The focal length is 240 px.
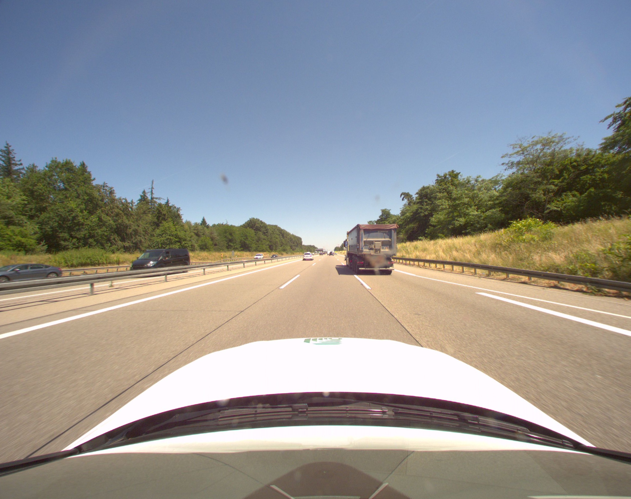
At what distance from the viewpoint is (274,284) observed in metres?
11.1

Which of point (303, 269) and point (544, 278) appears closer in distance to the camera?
point (544, 278)

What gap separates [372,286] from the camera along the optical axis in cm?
1011

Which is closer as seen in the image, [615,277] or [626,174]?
[615,277]

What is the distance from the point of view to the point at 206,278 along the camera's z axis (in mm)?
14049

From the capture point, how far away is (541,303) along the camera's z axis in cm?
665

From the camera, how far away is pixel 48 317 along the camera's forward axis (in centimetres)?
567

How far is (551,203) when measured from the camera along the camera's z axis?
2841cm

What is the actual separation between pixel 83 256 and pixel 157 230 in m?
36.9

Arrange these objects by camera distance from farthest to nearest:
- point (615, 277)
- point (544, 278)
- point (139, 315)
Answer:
point (544, 278)
point (615, 277)
point (139, 315)

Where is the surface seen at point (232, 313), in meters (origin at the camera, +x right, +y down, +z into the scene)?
(-2.22, 1.62, 5.98)

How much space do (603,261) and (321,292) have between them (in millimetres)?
11518

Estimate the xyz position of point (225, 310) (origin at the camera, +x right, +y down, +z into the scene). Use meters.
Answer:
(-2.49, 1.60, 6.19)

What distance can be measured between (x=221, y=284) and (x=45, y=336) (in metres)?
6.90

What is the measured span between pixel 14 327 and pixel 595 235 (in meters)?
21.1

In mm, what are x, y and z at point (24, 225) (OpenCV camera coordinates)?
(-44415, -3419, 35501)

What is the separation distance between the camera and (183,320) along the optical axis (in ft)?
17.5

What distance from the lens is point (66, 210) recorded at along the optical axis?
37.9 m

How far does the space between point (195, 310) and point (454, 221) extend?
40.7 m

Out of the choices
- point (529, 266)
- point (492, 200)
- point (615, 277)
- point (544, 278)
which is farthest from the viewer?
point (492, 200)

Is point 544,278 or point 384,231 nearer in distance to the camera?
point 544,278

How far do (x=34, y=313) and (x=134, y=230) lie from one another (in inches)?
2091

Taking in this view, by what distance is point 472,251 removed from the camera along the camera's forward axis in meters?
19.7
